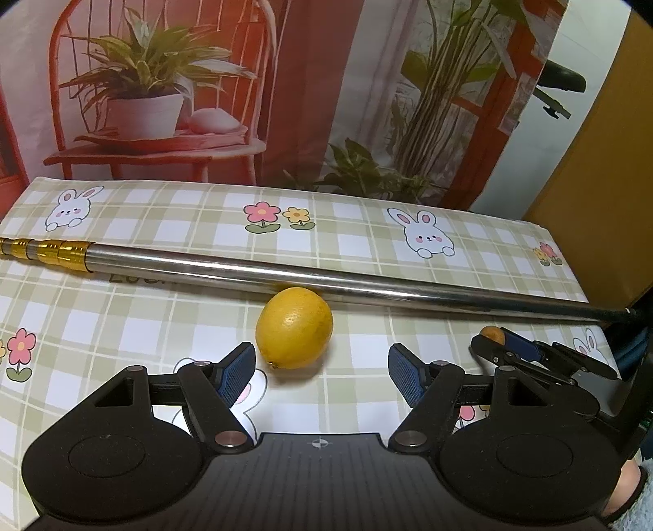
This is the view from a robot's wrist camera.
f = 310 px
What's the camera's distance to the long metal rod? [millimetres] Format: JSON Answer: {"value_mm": 251}
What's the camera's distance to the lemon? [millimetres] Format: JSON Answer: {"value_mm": 206}
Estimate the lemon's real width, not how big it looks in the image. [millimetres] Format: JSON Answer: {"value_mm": 52}
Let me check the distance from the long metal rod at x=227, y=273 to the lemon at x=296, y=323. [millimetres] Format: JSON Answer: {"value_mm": 84}
